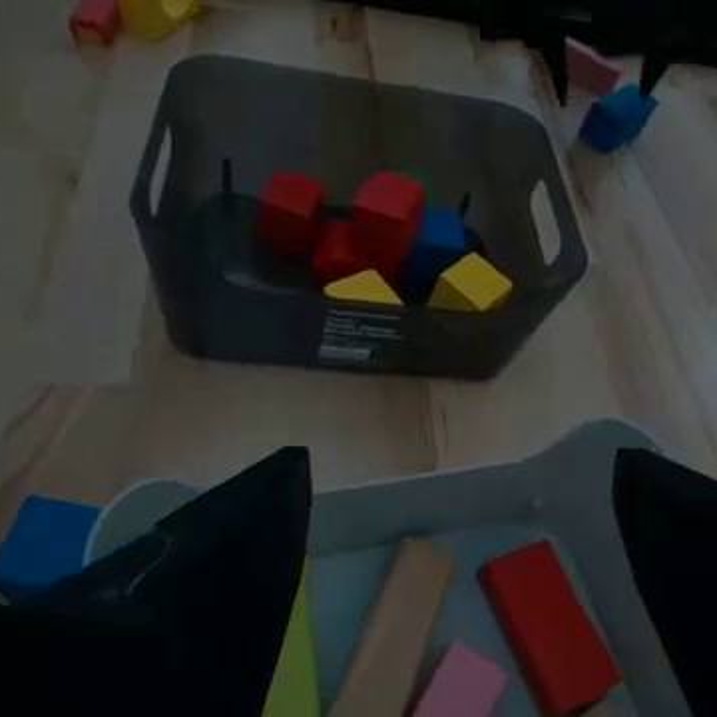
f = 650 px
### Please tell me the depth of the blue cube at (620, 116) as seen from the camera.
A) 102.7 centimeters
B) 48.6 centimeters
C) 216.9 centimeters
B) 48.6 centimeters

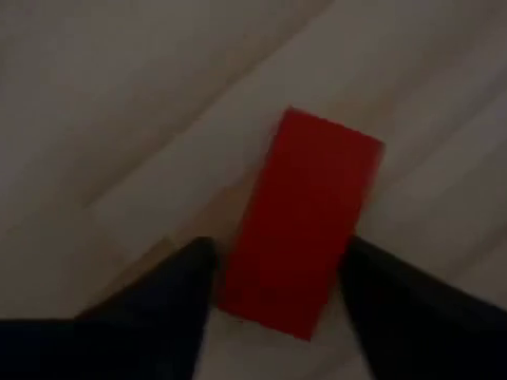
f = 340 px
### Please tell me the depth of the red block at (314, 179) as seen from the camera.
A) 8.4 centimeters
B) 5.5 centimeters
A) 8.4 centimeters

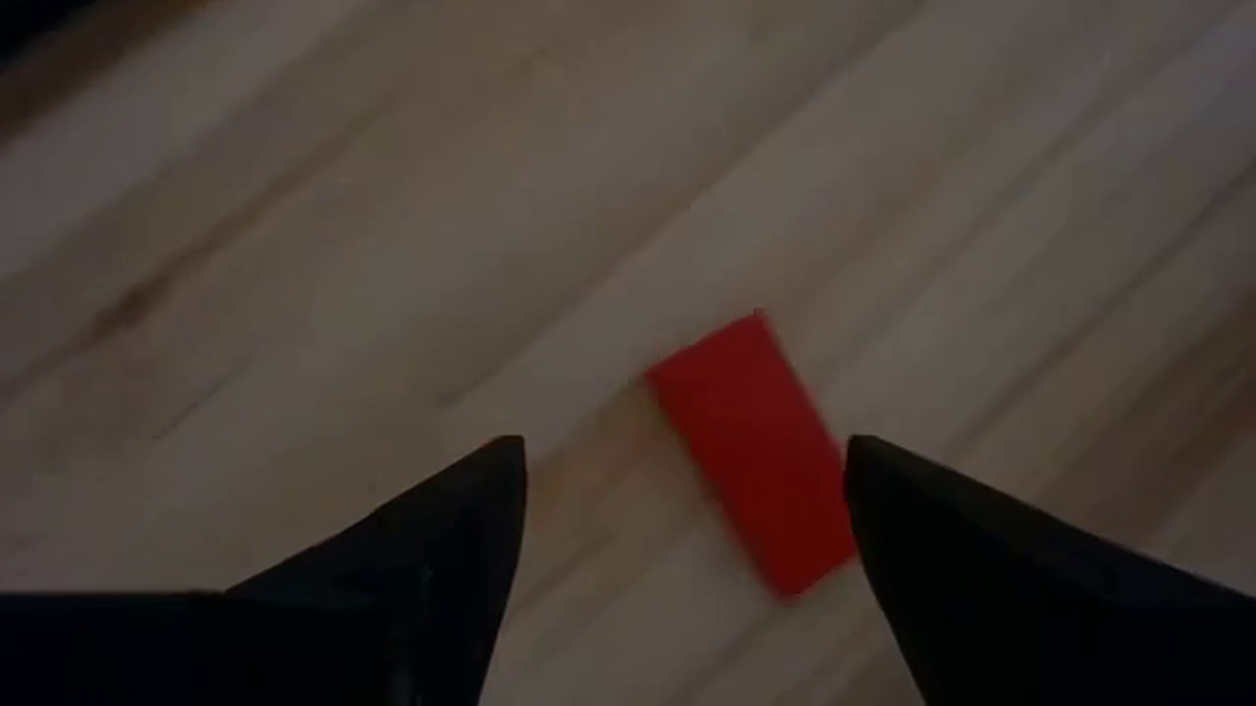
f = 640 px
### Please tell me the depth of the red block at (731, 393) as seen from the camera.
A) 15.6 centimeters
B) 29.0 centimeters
A) 15.6 centimeters

